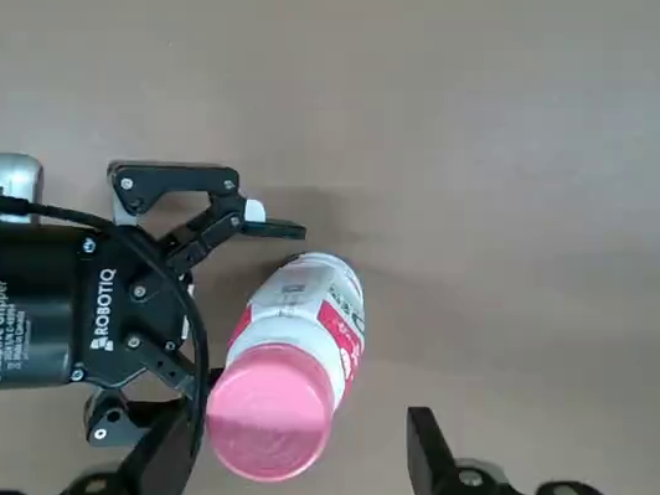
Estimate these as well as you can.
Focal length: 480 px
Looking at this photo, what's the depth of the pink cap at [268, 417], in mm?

145 millimetres

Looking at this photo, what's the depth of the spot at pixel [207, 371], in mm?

196 millimetres

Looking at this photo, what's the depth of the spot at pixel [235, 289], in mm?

347 millimetres

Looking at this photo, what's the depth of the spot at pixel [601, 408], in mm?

343 millimetres

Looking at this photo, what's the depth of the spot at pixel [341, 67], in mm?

330 millimetres

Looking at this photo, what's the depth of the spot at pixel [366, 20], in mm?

327 millimetres

